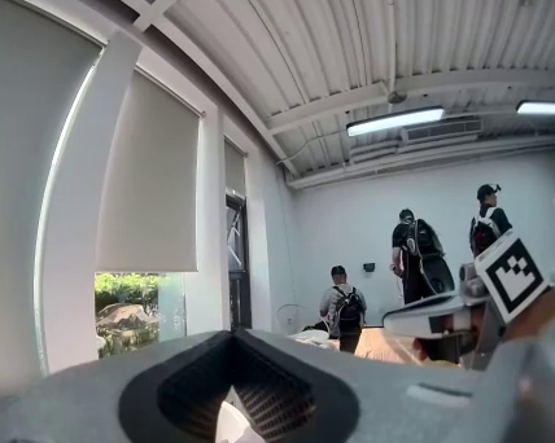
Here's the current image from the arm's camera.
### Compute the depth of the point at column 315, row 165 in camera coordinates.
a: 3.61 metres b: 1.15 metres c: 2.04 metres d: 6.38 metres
a

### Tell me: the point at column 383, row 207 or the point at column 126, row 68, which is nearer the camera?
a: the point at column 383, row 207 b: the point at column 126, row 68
b

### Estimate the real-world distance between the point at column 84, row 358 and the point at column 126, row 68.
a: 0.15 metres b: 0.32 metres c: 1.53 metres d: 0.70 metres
c

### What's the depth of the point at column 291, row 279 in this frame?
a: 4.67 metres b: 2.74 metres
b

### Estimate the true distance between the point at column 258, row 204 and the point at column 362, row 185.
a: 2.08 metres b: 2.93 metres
a

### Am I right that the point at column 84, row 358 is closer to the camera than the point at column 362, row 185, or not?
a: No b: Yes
b

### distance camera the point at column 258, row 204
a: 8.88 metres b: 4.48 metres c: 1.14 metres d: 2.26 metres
d

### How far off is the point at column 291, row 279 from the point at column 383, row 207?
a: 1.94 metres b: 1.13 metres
a

